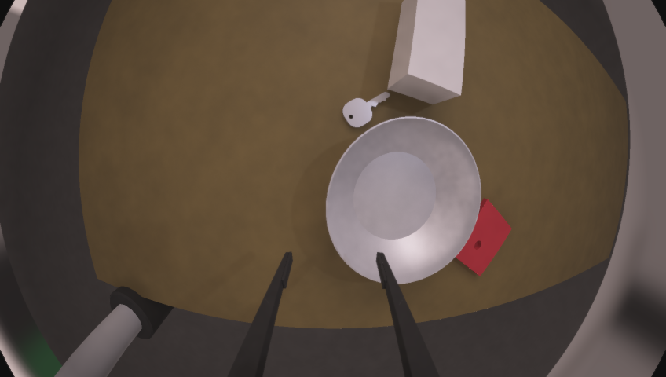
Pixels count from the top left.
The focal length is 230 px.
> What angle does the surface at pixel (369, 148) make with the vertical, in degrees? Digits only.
41
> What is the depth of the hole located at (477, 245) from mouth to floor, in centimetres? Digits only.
0.6
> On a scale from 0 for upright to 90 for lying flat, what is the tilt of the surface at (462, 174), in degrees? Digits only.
33
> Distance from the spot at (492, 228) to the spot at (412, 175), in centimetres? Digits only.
14.2
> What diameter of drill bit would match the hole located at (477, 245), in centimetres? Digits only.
1.2
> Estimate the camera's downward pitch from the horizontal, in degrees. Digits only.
79
